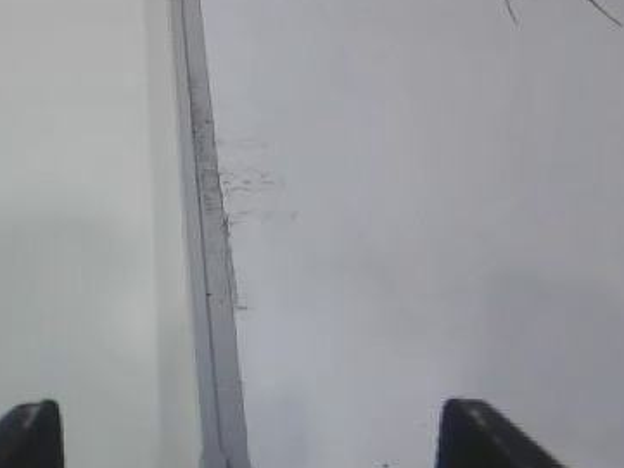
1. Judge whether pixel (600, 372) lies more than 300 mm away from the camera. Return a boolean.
true
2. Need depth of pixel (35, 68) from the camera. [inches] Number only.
17.9
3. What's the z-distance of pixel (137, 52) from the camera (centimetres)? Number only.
46.8
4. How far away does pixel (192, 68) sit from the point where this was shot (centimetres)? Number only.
45.7
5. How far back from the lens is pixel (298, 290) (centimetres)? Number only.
37.1
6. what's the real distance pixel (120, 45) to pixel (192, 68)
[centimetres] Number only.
4.8
